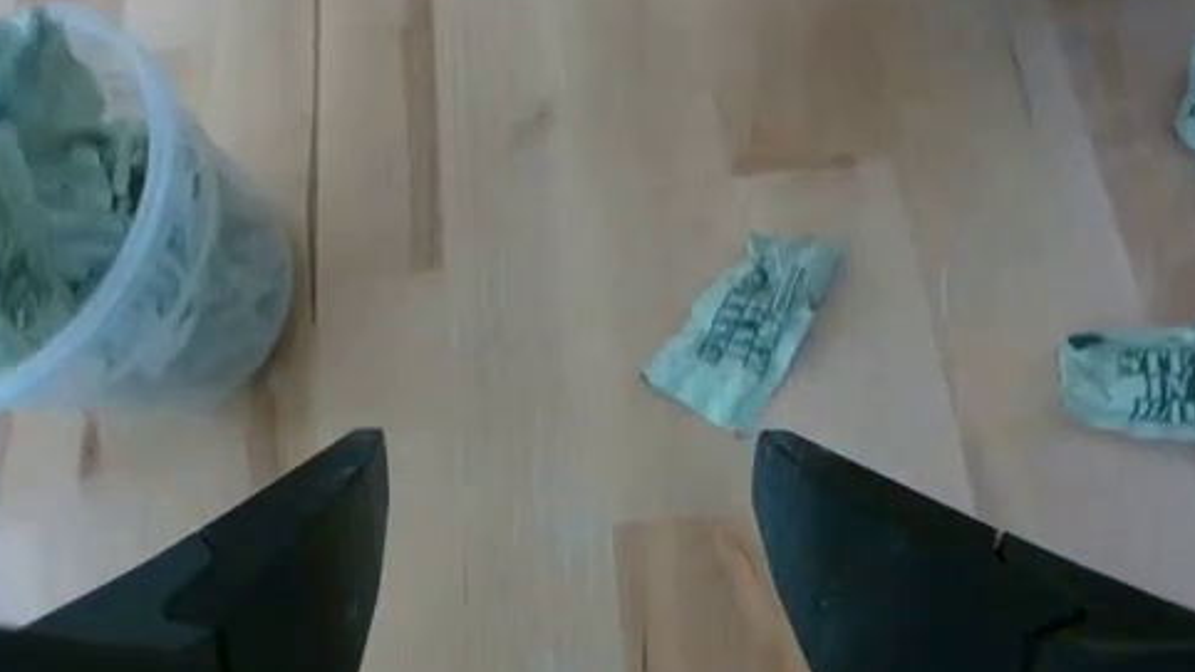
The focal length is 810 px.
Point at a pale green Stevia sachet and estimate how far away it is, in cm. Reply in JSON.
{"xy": [1178, 383], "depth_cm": 17.8}
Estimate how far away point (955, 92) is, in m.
0.22
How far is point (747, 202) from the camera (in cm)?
22.4
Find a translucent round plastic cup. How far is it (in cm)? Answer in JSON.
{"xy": [172, 333], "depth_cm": 20.1}
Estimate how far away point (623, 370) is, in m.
0.22
